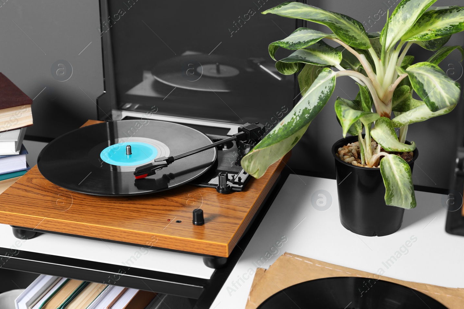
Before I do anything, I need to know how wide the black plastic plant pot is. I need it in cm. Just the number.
13.4
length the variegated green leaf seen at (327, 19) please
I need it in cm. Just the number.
15.6
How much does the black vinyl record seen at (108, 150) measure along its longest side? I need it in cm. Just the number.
29.4
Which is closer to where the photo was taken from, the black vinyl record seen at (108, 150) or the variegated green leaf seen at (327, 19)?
variegated green leaf
